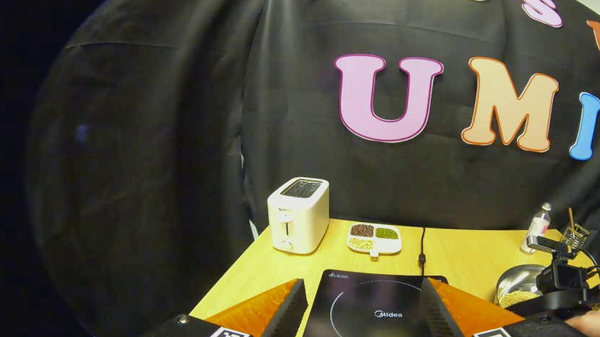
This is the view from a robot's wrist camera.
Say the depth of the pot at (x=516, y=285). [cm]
25.7cm.
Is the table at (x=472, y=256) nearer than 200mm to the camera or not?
No.
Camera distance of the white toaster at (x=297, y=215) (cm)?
53.1cm.
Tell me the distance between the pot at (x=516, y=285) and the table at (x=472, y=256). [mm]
187mm.
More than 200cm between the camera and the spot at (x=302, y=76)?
No.
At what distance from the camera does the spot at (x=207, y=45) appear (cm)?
56.0cm.
